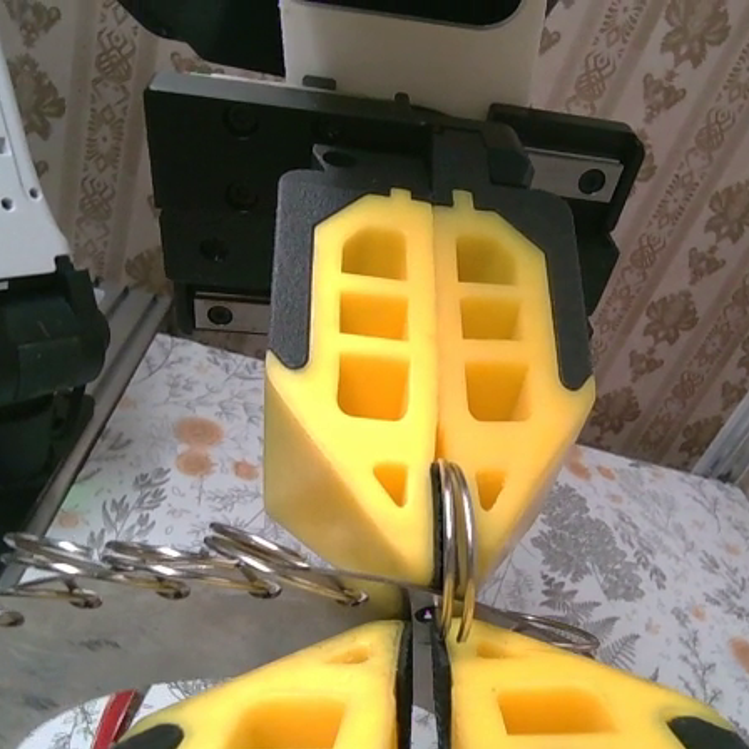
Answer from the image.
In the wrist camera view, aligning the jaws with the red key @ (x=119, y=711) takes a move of 15 centimetres left and 20 centimetres down.
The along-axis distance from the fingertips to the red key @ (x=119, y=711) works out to 16 centimetres.
